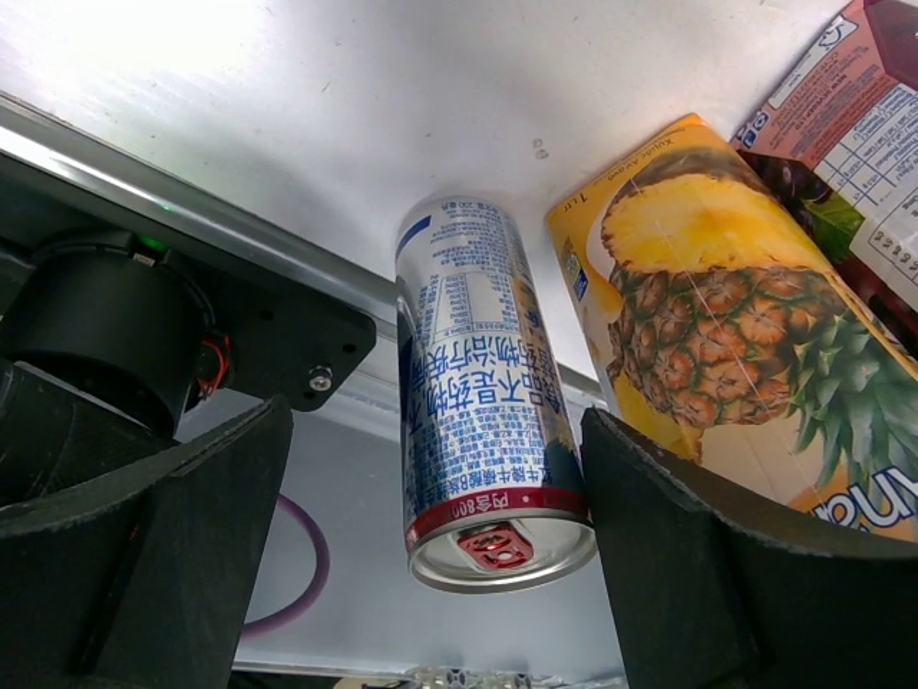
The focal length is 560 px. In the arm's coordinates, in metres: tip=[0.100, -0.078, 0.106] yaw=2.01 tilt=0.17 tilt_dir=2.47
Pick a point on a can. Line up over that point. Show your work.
Can: pixel (492, 480)
Spot straight below the gripper: (434, 414)
Error right in the picture ≈ 0.013 m
Error up in the picture ≈ 0.001 m
Picture right, in the arm's axes = (cos(yaw), sin(yaw)) = (cos(2.01), sin(2.01)) = (-0.425, 0.905)
Picture up, in the arm's axes = (-sin(yaw), cos(yaw)) = (-0.905, -0.425)
Move = error right × picture right + error up × picture up = 0.013 × (-0.425, 0.905) + 0.001 × (-0.905, -0.425) = (-0.006, 0.011) m
Goal = tip + move = (0.100, -0.078) + (-0.006, 0.011) = (0.094, -0.067) m
Distance to move = √((-0.006)² + 0.011²) = 0.013 m
Already lined up (within 0.02 m)? 0.013 < 0.02, so yes
